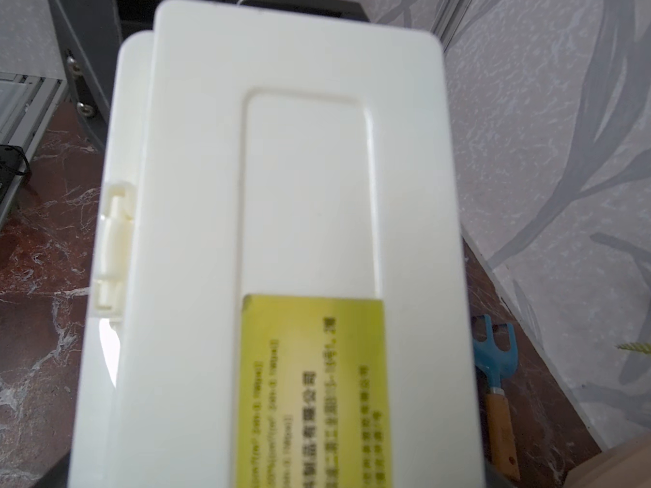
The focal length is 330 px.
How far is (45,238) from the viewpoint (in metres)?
0.361

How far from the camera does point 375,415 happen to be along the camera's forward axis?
67 mm

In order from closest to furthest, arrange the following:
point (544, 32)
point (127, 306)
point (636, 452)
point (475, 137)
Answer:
point (127, 306), point (636, 452), point (544, 32), point (475, 137)

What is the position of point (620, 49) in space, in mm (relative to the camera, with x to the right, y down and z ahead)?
(356, -225, 478)

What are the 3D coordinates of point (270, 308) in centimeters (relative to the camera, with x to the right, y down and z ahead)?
(-1.1, 1.2, 6.4)

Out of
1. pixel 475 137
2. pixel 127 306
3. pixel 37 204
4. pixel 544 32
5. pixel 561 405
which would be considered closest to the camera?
pixel 127 306

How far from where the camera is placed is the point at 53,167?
432 mm

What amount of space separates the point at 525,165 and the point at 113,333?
64.3 centimetres

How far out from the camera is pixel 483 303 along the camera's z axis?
0.541 meters

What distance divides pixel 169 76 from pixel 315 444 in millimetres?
77

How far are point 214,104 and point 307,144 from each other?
2.2 centimetres

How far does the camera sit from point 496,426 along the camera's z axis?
15.58 inches

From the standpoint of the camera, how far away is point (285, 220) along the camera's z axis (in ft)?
0.225

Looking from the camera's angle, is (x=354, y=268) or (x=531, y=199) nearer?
(x=354, y=268)

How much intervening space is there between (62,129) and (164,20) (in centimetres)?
60.0

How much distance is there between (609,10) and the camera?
48.8 centimetres

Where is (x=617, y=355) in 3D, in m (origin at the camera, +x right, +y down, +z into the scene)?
(0.351, 0.129, 0.473)

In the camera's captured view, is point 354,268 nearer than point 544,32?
Yes

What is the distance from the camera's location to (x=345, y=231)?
7.2 cm

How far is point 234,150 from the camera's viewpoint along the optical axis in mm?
68

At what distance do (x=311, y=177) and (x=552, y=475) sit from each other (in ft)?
1.586

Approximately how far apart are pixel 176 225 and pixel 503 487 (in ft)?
0.263

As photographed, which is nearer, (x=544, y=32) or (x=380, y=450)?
(x=380, y=450)
